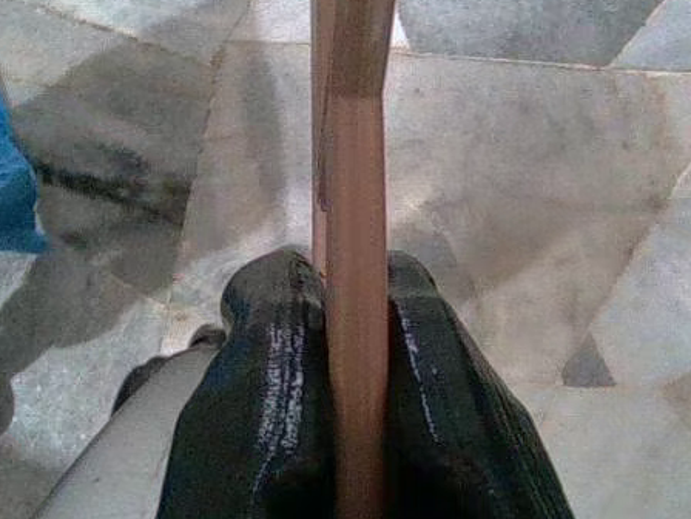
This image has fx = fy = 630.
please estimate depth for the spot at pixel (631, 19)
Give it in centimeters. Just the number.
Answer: 65.6
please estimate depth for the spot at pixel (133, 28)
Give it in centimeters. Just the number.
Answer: 60.5
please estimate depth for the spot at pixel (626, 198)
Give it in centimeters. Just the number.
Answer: 67.1
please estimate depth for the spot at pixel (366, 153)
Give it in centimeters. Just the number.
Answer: 6.6
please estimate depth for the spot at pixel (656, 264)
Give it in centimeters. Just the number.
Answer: 67.9
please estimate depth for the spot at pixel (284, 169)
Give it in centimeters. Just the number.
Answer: 63.0
